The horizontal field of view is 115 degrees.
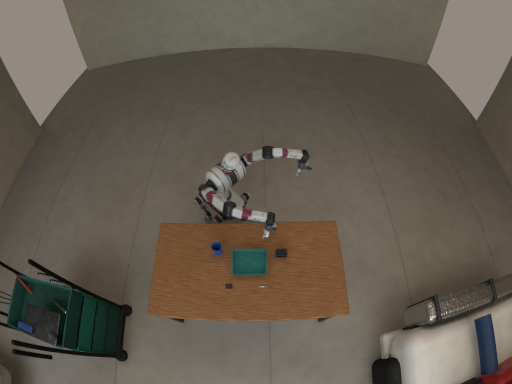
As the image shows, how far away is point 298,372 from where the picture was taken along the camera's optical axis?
209.7 cm

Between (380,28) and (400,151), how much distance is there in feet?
13.64

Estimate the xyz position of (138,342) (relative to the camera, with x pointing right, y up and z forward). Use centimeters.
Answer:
(-128.9, -165.1, 224.3)

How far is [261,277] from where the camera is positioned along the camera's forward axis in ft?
6.33

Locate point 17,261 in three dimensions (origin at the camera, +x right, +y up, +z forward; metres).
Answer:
(-3.788, -1.104, 2.661)

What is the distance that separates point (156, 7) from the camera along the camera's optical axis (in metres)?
4.91

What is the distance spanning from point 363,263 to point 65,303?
3179 mm

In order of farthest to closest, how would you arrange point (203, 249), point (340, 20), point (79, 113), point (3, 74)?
1. point (340, 20)
2. point (79, 113)
3. point (3, 74)
4. point (203, 249)

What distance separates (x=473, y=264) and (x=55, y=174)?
7025mm

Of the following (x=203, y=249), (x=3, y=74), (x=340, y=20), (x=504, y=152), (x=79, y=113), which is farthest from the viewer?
(x=340, y=20)

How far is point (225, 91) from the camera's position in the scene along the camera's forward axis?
478.1cm

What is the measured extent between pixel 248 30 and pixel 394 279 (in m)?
6.33

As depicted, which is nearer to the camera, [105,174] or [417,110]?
[105,174]

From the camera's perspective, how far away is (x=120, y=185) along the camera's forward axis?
3.47 m

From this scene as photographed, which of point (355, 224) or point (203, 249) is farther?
point (355, 224)

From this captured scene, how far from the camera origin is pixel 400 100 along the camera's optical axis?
4.73 m

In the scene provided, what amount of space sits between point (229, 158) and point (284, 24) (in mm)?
5505

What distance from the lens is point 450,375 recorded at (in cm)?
133.2

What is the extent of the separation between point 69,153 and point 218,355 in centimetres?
437.4

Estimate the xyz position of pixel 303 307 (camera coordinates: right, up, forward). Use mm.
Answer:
(362, -881, 1780)

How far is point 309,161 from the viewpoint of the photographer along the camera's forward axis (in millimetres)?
3676

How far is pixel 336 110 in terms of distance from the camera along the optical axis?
14.469ft

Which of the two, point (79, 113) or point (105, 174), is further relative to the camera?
point (79, 113)
